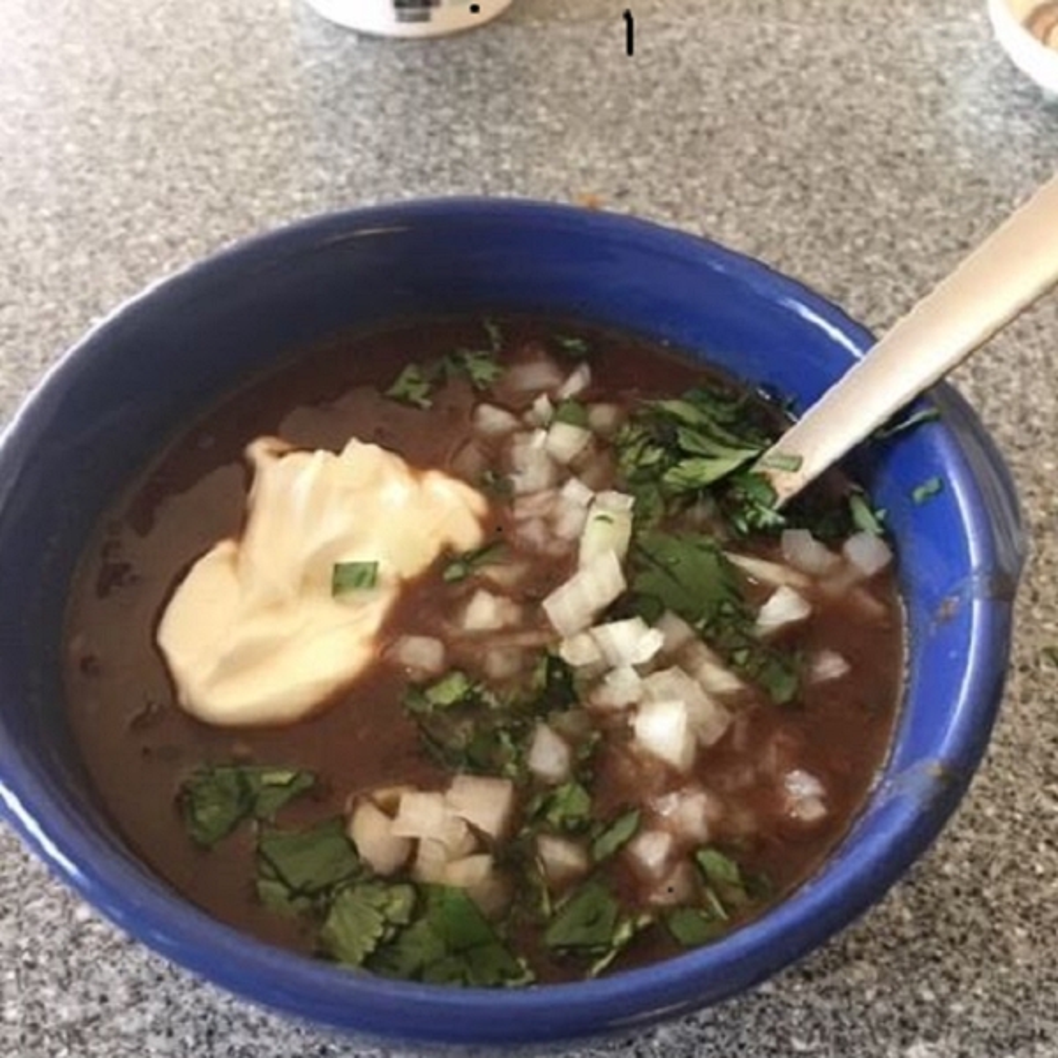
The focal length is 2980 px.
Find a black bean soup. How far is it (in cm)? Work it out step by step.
Location: (510, 670)
Opposite edges: (73, 720), (898, 614)
Span in the image = √((898 − 73)² + (720 − 614)²) = 832 px
Actual span ≈ 12.9 cm
Depth = focal length × actual span ÷ span in the image = 2980 × 12.9 ÷ 832 = 46.2 cm
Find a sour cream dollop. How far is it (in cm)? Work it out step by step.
Location: (284, 579)
Opposite edges: (182, 706), (418, 469)
Span in the image = √((418 − 182)² + (706 − 469)²) = 334 px
Actual span ≈ 5.4 cm
Depth = focal length × actual span ÷ span in the image = 2980 × 5.4 ÷ 334 = 48.2 cm
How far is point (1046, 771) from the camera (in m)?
0.490
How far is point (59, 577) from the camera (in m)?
0.476
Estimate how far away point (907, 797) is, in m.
0.424
